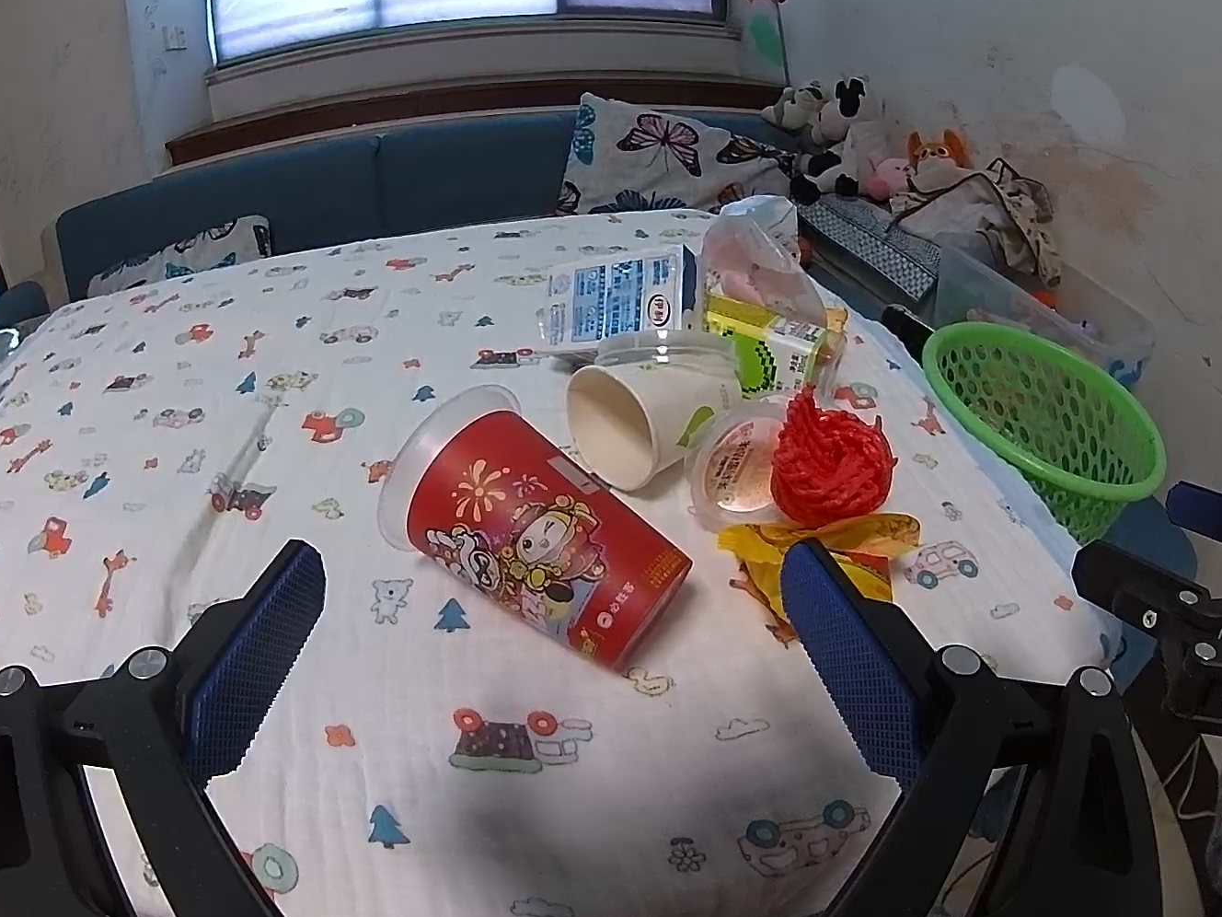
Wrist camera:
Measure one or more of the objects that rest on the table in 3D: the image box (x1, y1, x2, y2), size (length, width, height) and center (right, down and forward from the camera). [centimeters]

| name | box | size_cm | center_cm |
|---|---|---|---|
| red paper cup | [378, 386, 691, 668] | [11.2, 6.8, 8.2] | [-3.2, 4.2, 22.8] |

